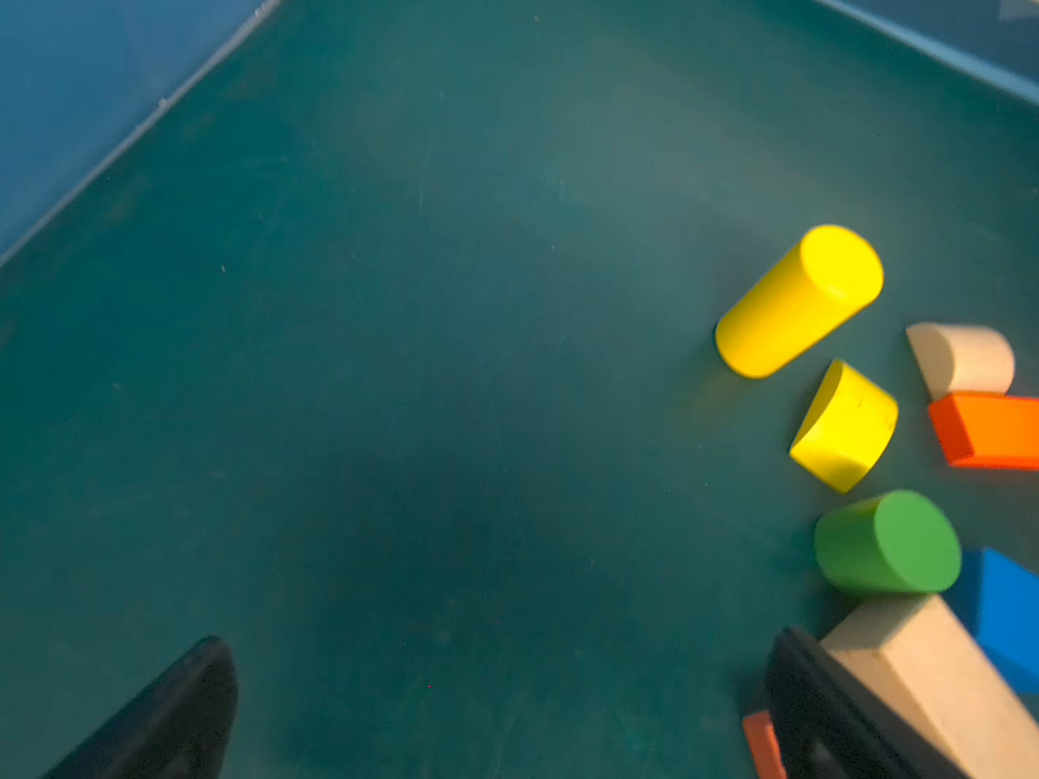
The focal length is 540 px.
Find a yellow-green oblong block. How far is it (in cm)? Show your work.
Location: (821, 283)
Edge pixels: (767, 273), (827, 333)
Size in the image = sqrt((827 - 767)^2 + (333 - 273)^2) = 85 px
Real size ≈ 2.8 cm
Distance from the camera = focal length * real size / size in the image = 540 * 2.8 / 85 = 17.8 cm
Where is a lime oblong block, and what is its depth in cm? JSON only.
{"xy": [885, 544], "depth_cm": 17.0}
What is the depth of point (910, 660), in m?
0.157
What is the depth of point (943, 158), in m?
0.308
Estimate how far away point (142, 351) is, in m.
0.191
